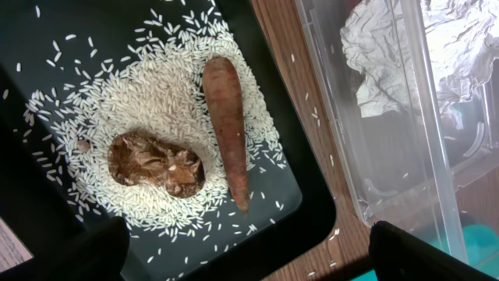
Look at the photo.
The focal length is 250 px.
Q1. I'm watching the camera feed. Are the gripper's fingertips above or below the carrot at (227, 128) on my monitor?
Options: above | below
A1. below

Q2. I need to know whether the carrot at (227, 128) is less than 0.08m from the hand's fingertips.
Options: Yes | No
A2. No

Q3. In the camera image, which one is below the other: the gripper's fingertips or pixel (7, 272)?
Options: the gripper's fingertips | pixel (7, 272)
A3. pixel (7, 272)

